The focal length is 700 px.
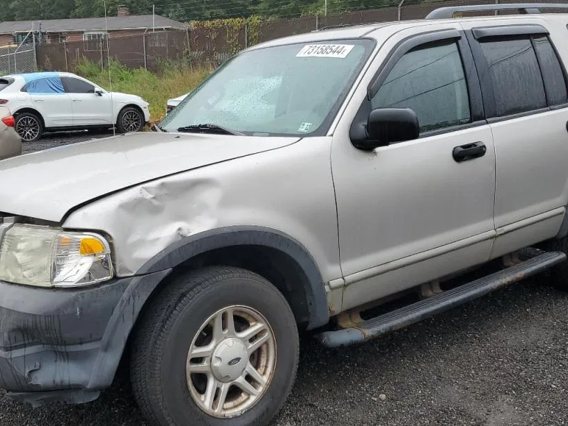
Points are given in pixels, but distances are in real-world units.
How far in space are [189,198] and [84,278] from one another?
540 mm

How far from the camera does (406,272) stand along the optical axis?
368 cm

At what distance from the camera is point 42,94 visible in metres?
15.7

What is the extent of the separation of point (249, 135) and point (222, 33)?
22369 mm

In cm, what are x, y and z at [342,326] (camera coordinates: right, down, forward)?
(30, 58, 358)

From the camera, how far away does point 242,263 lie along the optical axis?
326 cm

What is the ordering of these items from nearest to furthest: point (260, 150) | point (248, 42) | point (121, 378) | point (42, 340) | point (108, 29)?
1. point (42, 340)
2. point (260, 150)
3. point (121, 378)
4. point (248, 42)
5. point (108, 29)

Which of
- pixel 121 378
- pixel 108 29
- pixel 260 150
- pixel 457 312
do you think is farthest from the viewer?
pixel 108 29

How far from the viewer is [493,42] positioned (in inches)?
169

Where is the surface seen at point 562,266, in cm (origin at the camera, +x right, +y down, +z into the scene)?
(189, 37, 478)

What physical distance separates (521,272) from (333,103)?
5.52 ft

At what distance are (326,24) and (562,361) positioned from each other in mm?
19659

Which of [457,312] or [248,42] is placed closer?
[457,312]

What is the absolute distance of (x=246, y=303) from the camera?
3033mm

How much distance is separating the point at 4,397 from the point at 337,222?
6.54 ft

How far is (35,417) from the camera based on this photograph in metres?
3.47

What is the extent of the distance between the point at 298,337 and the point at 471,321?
1741mm

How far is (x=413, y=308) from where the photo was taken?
3.72 meters

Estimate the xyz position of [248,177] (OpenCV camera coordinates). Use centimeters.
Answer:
(-16, -15, 309)

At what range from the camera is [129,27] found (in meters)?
57.7

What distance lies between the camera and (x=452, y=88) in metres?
3.99

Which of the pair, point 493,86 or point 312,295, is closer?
point 312,295

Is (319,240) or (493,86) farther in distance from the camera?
(493,86)
